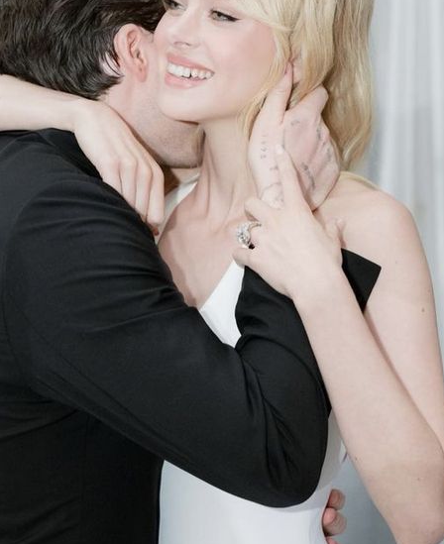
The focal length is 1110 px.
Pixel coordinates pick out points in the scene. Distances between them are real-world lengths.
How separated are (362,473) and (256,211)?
0.30m

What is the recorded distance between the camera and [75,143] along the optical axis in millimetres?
1221

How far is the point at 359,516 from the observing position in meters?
2.53

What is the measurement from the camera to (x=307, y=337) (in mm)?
1100

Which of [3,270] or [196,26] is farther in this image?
[196,26]

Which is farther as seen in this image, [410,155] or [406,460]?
[410,155]

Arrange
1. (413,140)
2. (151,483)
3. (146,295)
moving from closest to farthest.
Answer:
(146,295), (151,483), (413,140)

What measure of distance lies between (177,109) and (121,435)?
16.6 inches

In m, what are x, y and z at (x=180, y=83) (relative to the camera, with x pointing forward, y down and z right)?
(1.37, -0.23, -0.05)

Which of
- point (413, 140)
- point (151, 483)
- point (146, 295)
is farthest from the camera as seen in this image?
point (413, 140)

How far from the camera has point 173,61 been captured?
1.37 m

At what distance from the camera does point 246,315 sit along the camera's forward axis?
1.12 meters

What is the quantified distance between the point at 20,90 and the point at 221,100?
25 centimetres

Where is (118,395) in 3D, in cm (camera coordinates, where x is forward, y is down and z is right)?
(102, 11, -10)

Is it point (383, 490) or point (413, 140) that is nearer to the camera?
point (383, 490)

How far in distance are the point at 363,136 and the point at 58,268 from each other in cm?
60

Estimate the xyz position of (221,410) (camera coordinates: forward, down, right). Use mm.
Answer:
(1001, 125, -1)

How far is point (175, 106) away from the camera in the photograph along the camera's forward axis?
1.36 m

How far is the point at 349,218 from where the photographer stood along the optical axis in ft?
4.28

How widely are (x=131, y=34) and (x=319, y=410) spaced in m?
0.59

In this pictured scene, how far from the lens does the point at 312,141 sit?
1.28 metres

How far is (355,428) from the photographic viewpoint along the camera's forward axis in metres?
1.11

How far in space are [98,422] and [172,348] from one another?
0.19 m
